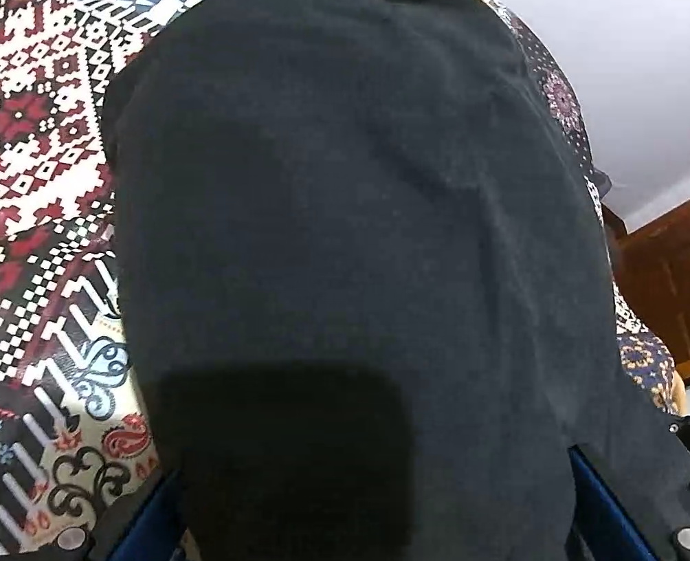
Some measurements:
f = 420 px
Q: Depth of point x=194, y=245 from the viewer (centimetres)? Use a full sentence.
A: The z-distance from the camera to point x=194, y=245 is 9.8 cm.
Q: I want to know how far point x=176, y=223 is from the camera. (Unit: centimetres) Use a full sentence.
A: The distance from the camera to point x=176, y=223 is 10.0 cm.
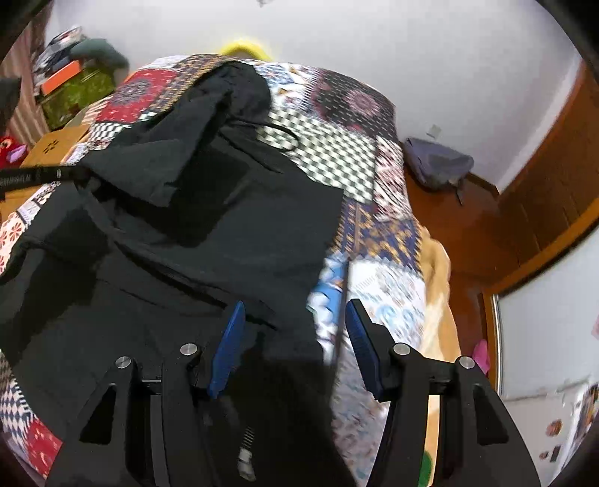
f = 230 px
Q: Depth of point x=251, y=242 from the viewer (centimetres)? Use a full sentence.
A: The z-distance from the camera to point x=251, y=242 is 24.4 cm.
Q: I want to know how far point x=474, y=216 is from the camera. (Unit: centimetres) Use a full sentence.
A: The distance from the camera to point x=474, y=216 is 116.1 cm.
